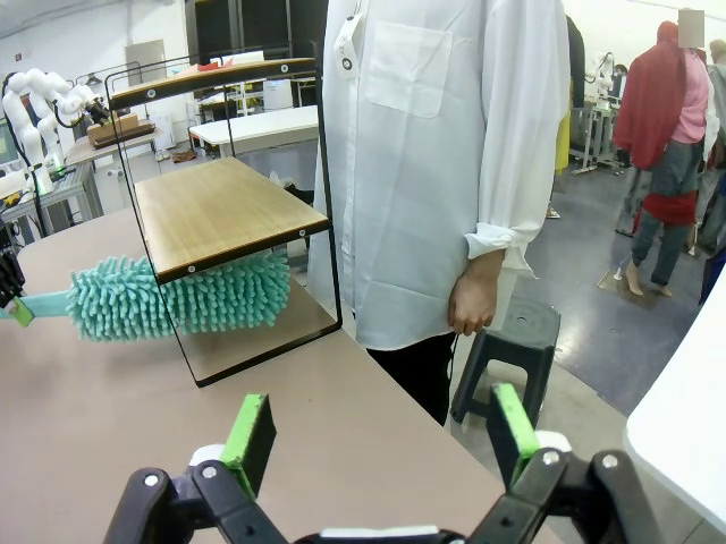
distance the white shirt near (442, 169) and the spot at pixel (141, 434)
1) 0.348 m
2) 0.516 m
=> 2) 0.516 m
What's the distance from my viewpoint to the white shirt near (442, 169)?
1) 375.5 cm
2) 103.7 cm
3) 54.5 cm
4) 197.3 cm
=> 3) 54.5 cm
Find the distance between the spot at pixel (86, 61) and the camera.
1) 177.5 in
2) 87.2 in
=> 1) 177.5 in
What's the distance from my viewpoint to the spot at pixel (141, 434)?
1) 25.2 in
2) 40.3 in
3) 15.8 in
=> 3) 15.8 in
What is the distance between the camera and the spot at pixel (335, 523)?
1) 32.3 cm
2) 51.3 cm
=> 1) 32.3 cm
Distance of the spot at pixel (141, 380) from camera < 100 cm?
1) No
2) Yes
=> 2) Yes
